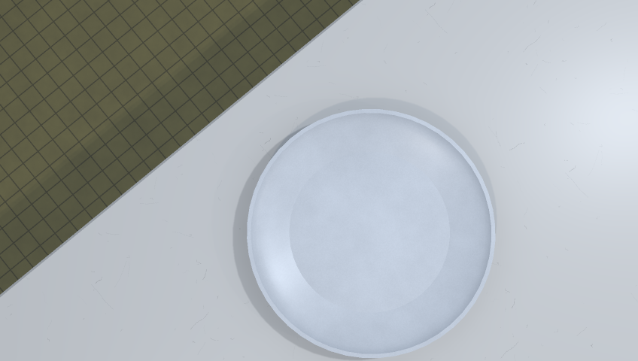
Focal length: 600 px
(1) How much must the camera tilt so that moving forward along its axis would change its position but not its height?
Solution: 87 degrees
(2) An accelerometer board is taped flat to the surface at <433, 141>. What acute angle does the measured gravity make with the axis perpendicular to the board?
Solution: 30 degrees
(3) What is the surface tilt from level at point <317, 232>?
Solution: 0 degrees
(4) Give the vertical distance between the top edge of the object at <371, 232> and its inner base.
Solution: 1.2 cm
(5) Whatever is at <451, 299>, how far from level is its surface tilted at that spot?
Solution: 24 degrees
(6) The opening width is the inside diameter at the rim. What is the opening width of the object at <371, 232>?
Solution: 16.1 cm
